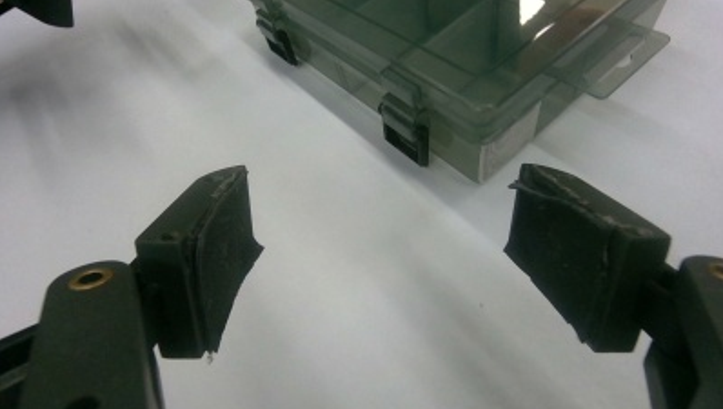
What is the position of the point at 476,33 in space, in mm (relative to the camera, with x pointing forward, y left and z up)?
(186, -54, 81)

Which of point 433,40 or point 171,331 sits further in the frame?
point 433,40

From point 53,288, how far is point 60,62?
0.357m

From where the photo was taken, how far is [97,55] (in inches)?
12.53

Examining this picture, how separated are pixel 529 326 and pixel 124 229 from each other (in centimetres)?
20.3

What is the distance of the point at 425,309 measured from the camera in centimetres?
15.3

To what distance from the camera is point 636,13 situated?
0.164 meters

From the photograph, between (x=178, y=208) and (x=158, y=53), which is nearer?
(x=178, y=208)

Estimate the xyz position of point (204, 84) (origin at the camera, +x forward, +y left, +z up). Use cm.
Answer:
(26.3, 10.6, 8.1)

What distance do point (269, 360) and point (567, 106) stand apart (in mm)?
174

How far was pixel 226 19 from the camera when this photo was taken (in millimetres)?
302

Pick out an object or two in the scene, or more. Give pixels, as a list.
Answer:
- box (460, 55)

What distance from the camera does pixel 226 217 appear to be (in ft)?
0.276

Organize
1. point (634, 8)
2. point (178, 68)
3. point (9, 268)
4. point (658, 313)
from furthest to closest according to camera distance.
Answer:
point (178, 68) → point (9, 268) → point (634, 8) → point (658, 313)

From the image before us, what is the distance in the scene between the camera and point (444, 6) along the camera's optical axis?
8.29 inches

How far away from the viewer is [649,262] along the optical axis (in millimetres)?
71

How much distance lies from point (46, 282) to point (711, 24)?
363 mm

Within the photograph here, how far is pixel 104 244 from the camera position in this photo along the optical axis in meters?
0.209
